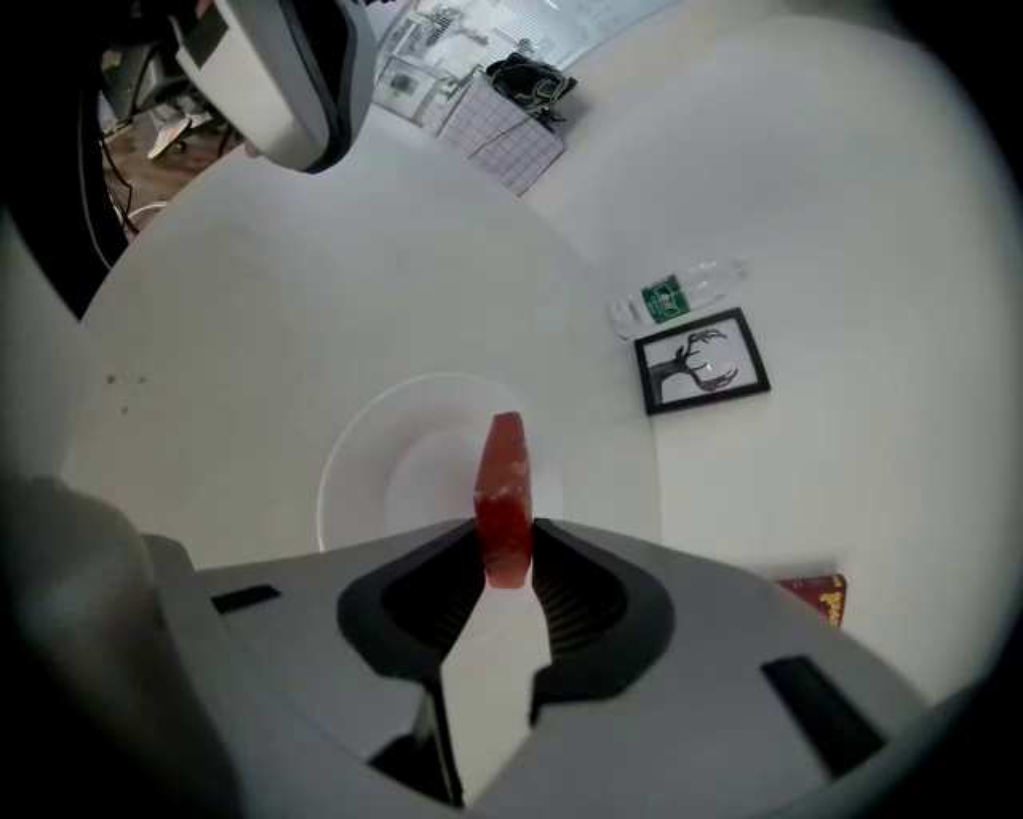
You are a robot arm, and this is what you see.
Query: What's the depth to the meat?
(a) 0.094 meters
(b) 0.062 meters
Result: (a)
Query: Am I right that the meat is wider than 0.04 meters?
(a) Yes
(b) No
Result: (b)
